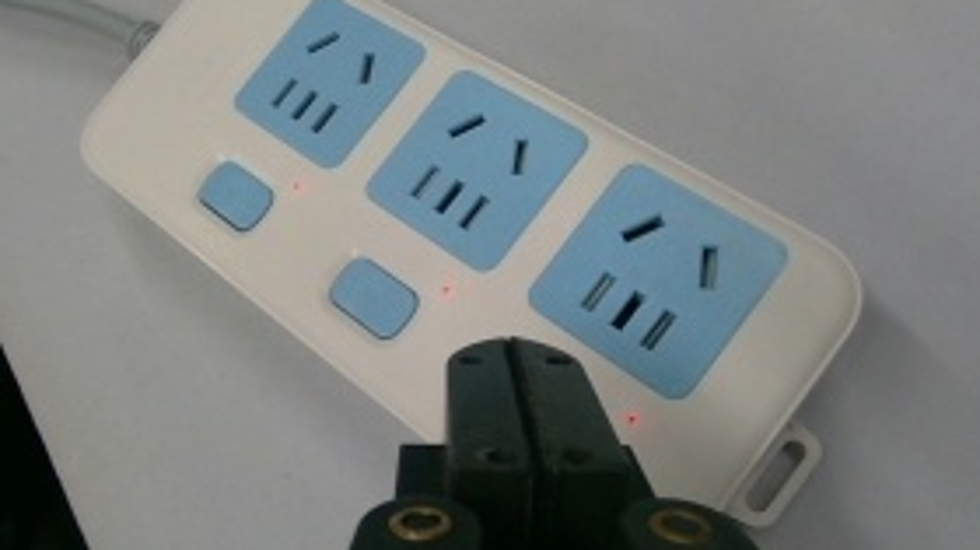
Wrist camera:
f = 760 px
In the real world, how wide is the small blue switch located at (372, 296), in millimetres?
Somewhere near 12 millimetres.
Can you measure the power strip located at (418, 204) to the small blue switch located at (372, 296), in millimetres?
They're about 20 millimetres apart.
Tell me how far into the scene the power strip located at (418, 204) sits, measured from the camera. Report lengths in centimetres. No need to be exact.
Close to 15 centimetres.
